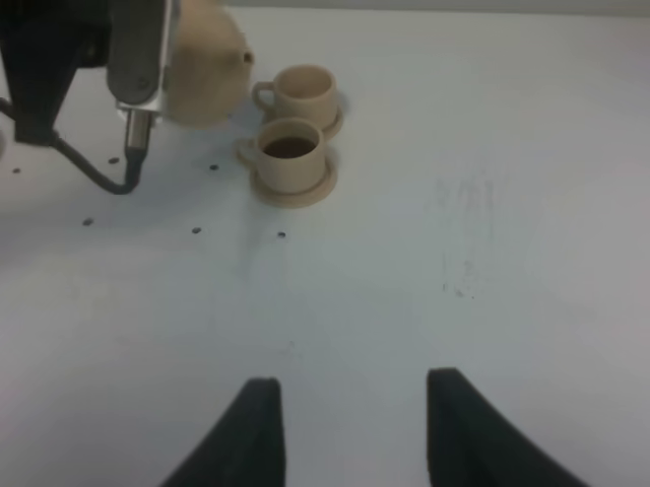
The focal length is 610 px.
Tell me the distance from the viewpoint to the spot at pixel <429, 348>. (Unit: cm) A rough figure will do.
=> 41
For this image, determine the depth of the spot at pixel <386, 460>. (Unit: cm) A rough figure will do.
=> 36
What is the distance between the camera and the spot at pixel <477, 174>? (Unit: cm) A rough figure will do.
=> 51
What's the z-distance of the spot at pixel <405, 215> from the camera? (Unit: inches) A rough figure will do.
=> 19
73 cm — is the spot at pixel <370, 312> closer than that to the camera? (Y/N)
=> Y
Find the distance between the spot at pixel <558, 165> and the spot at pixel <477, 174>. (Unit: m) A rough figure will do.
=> 0.07
